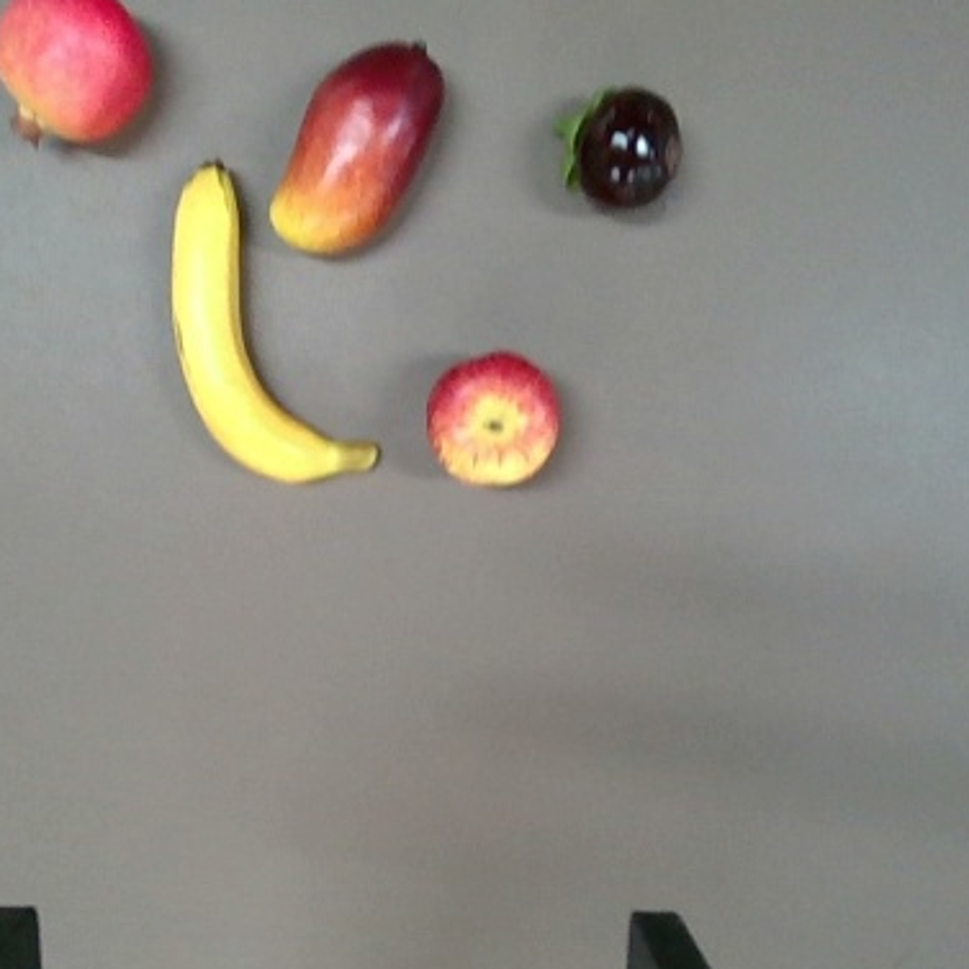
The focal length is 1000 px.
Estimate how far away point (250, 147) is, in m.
0.576
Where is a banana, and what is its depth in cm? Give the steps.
Location: (276, 445)
Edges: (175, 221), (314, 478)
Size in the image = √((314 − 175)² + (478 − 221)²) = 292 px
True size ≈ 16.3 cm
Distance = focal length × true size / size in the image = 1000 × 16.3 / 292 = 55.8 cm
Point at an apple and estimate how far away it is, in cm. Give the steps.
Location: (494, 407)
Edges: (427, 417), (559, 417)
Size in the image = 559 − 427 = 132 px
True size ≈ 7.1 cm
Distance = focal length × true size / size in the image = 1000 × 7.1 / 132 = 53.8 cm
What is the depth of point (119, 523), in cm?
62.0
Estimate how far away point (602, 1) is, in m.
0.552
